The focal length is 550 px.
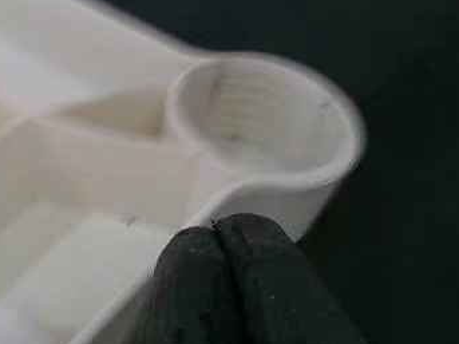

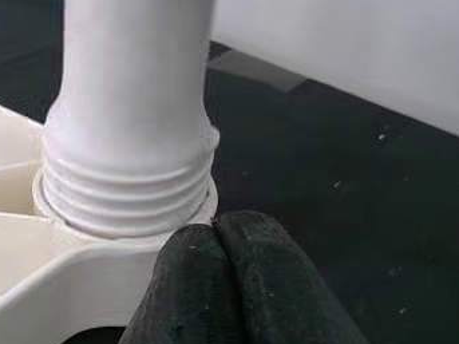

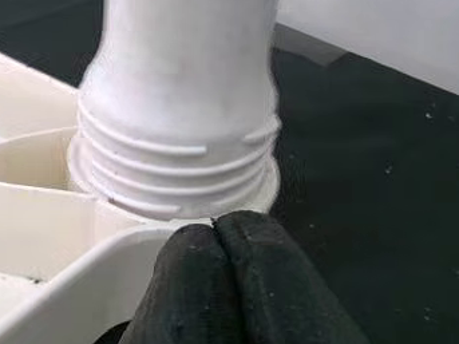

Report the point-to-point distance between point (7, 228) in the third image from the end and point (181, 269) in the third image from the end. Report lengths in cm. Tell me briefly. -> Looks like 9.5 cm.
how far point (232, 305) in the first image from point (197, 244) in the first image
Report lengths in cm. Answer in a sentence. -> It comes to 1.3 cm.
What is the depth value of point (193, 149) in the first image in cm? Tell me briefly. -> Approximately 15.6 cm.
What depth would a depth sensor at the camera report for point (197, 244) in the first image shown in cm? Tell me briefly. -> 8.2 cm from the camera.
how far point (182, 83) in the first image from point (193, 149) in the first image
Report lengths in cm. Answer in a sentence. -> It comes to 3.5 cm.
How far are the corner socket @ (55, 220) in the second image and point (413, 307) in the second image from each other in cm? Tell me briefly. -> Approximately 14.9 cm.
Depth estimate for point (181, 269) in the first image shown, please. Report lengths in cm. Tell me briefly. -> Roughly 7.6 cm from the viewpoint.
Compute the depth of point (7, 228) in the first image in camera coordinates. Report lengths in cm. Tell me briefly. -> 15.2 cm or so.
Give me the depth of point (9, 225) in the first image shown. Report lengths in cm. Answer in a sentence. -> The depth is 15.2 cm.
